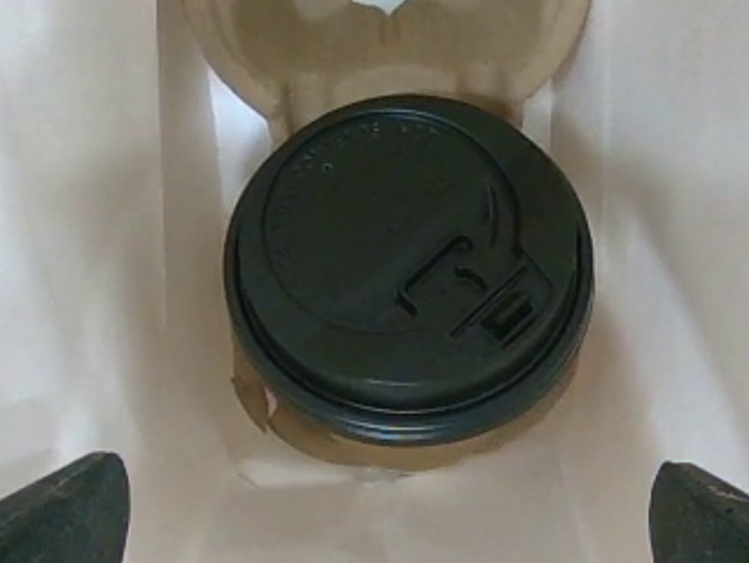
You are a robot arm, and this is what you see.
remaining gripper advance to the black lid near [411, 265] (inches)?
2.6 in

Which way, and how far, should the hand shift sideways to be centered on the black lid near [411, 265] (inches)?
right by 0.2 in

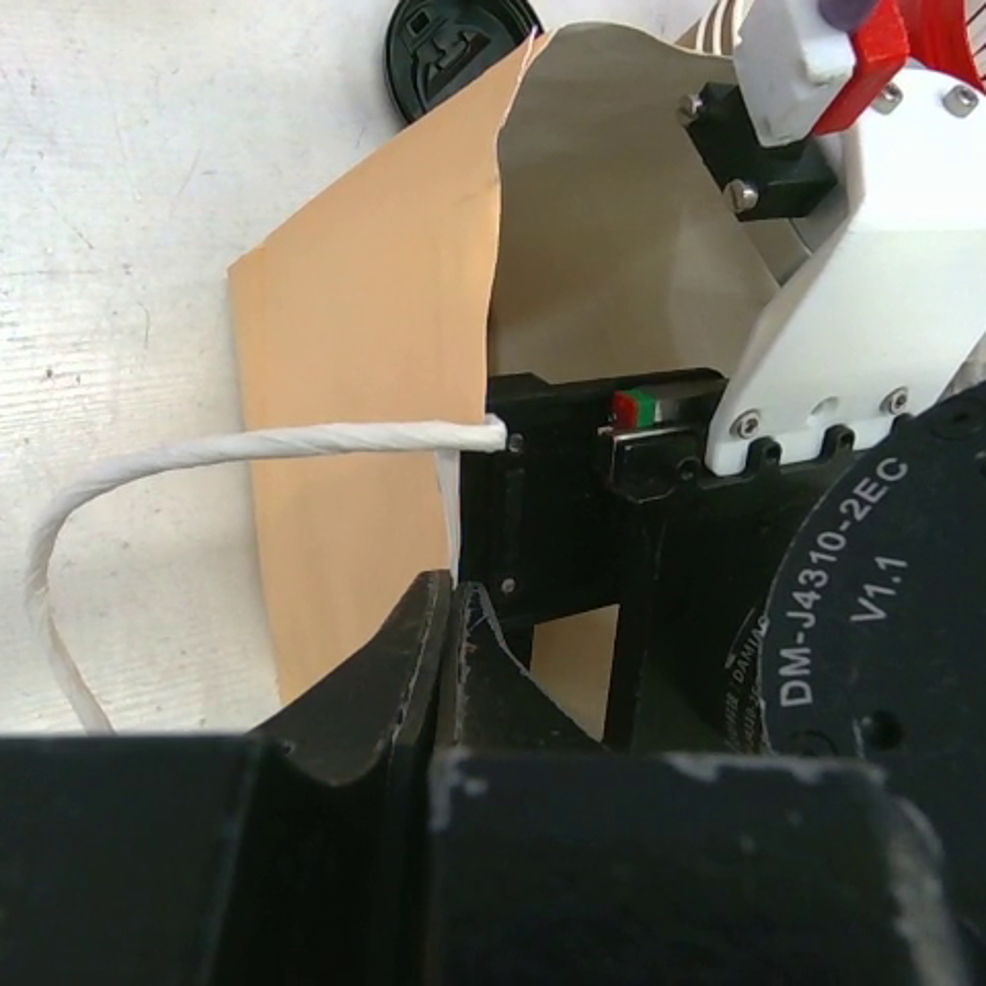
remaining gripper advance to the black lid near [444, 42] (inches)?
14.0 in

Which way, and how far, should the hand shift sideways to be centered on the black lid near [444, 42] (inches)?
left by 0.7 in

